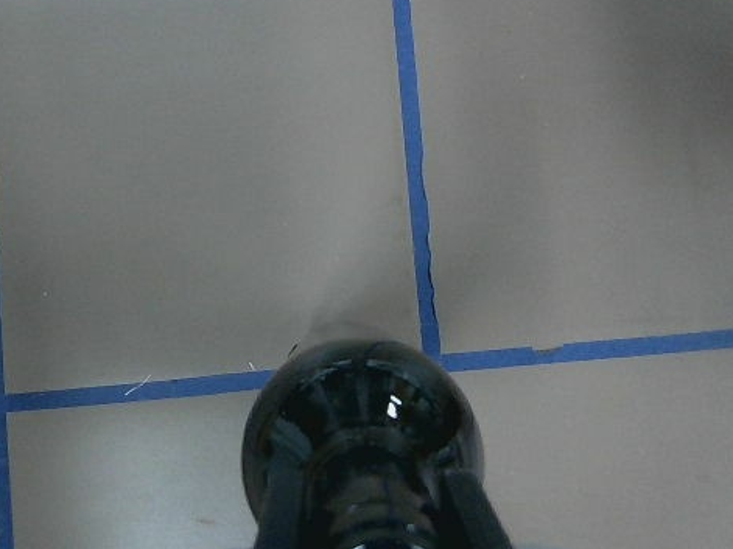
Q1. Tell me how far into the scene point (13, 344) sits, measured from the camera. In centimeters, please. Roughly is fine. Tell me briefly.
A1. From the lens, point (13, 344) is about 39 cm away.

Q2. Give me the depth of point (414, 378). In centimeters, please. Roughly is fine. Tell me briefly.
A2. The z-distance from the camera to point (414, 378) is 22 cm.

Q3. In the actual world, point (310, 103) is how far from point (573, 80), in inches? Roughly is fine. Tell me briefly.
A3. The estimated distance from point (573, 80) to point (310, 103) is 6 in.

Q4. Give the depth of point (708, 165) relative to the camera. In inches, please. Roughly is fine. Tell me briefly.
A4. Seen from the camera, point (708, 165) lies at a depth of 16 in.

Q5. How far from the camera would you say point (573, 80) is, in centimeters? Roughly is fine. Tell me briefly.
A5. Point (573, 80) is at a depth of 40 cm.

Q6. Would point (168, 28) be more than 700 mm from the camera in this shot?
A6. no

